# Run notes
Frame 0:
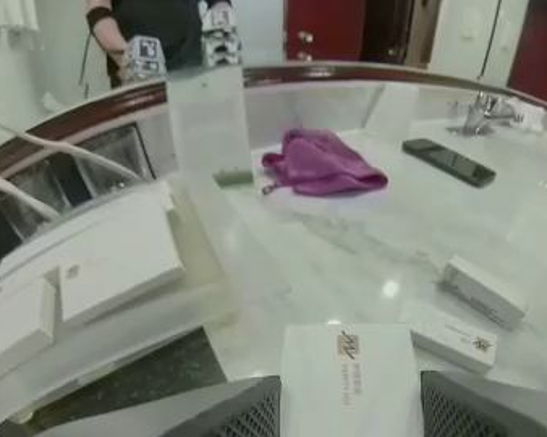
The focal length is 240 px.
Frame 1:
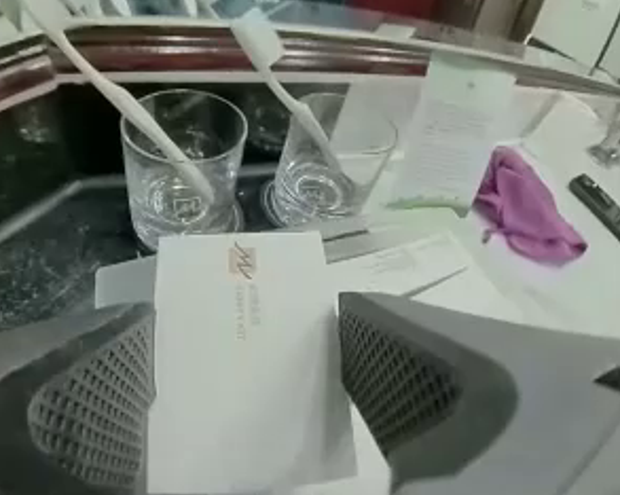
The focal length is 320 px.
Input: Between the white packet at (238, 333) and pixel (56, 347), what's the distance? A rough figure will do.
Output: 0.06 m
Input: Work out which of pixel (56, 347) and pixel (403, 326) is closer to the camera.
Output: pixel (56, 347)
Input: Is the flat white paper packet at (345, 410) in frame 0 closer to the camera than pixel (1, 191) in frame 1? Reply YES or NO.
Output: YES
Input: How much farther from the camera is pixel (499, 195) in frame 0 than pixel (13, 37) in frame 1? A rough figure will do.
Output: 0.17 m
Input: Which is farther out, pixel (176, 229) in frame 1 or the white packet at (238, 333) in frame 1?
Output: pixel (176, 229) in frame 1
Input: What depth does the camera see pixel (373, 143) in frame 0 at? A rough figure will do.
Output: 0.43 m
